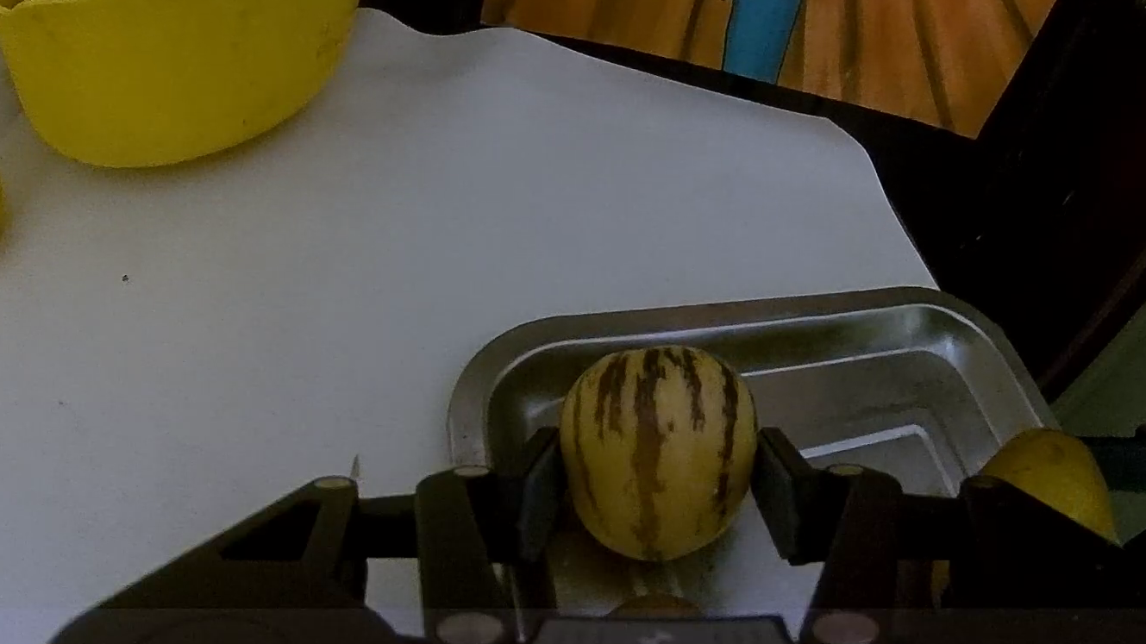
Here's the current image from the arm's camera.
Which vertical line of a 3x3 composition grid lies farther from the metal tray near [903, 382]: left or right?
Left.
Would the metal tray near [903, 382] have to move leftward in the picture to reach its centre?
Yes.
